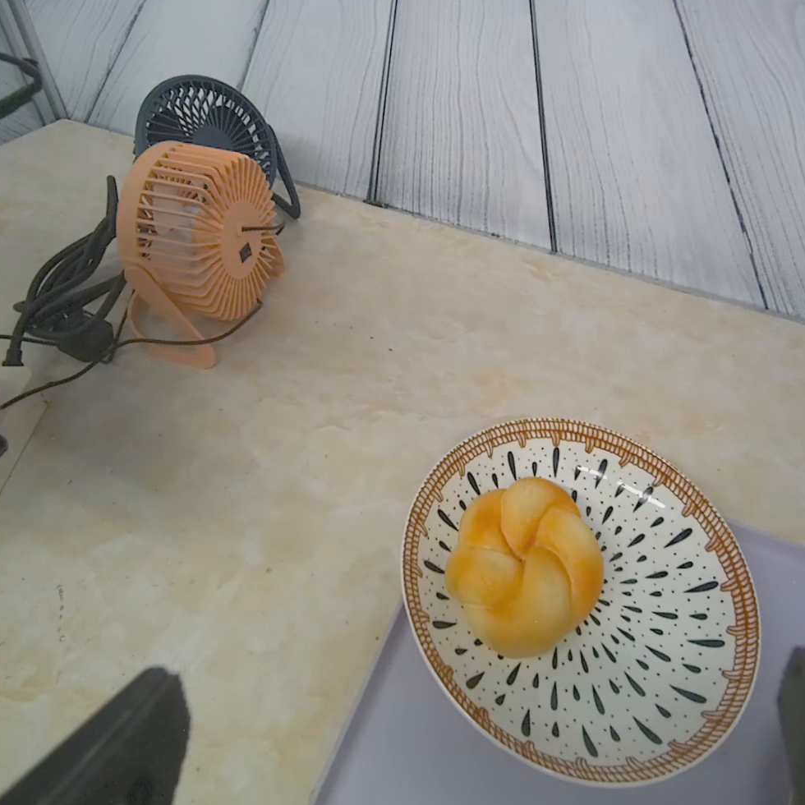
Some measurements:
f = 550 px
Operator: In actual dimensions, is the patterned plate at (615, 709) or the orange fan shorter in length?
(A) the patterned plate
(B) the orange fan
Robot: (B) the orange fan
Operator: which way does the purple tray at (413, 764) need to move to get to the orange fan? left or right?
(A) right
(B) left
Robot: (B) left
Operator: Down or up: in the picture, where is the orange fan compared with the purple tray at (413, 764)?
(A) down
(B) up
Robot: (B) up
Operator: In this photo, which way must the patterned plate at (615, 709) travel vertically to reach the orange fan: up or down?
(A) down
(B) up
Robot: (B) up
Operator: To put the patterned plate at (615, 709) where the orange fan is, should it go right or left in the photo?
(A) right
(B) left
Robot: (B) left
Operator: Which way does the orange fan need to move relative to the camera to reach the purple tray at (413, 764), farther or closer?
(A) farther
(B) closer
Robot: (B) closer
